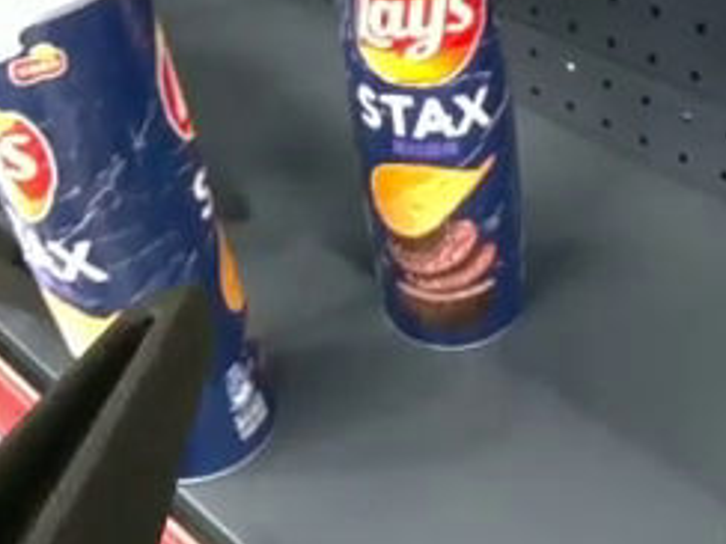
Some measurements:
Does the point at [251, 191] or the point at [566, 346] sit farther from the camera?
The point at [251, 191].

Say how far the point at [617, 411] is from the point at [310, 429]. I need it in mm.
Approximately 125 mm.

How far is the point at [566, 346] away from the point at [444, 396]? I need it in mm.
Approximately 58 mm.

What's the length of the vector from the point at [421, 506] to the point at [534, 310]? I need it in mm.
Approximately 113 mm.

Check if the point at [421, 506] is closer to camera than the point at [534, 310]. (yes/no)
Yes.

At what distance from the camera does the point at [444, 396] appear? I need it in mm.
Approximately 407 mm.

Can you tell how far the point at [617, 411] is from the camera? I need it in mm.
Approximately 387 mm.

